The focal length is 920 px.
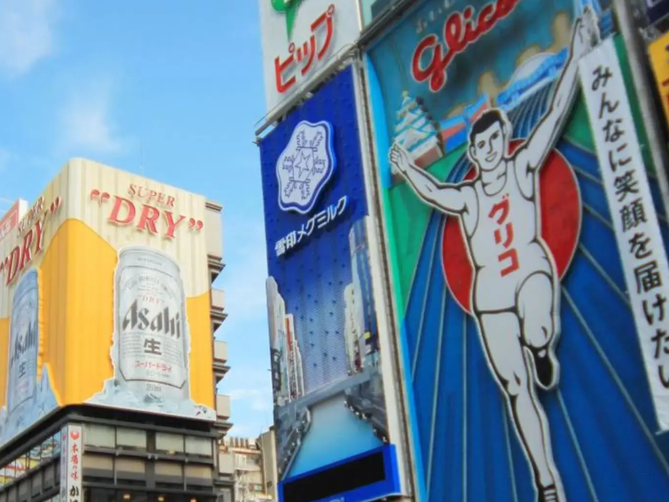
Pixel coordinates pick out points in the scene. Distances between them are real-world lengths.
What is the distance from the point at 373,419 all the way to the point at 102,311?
3702cm

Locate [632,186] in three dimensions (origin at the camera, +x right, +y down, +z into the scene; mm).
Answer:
(9558, -2024, 30979)

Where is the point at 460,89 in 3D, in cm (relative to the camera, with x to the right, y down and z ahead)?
(520, -672, 3987)

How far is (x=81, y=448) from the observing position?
66.4m

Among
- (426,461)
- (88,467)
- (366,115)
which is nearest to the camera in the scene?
(426,461)

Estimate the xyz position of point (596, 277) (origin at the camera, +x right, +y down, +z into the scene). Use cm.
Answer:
(893, 96, 3261)

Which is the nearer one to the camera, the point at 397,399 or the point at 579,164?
the point at 579,164

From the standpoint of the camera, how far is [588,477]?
31.7 metres

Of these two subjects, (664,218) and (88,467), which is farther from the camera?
(88,467)

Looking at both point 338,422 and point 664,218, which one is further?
point 338,422

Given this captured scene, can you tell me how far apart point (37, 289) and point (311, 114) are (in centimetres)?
3617

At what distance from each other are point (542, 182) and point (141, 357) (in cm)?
4529

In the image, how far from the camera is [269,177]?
51.1m

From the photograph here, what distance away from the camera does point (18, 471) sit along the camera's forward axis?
73.5 m

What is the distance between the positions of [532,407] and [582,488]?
11.0 feet

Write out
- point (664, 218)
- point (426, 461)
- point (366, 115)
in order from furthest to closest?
point (366, 115) > point (426, 461) > point (664, 218)

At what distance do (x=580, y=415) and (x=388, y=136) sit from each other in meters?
16.9

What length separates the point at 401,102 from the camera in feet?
141

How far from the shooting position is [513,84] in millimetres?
37232

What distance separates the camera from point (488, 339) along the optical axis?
35.9m

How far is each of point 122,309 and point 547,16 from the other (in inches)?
1808

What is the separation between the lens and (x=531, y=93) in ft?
119

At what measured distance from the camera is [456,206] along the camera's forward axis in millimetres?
38512
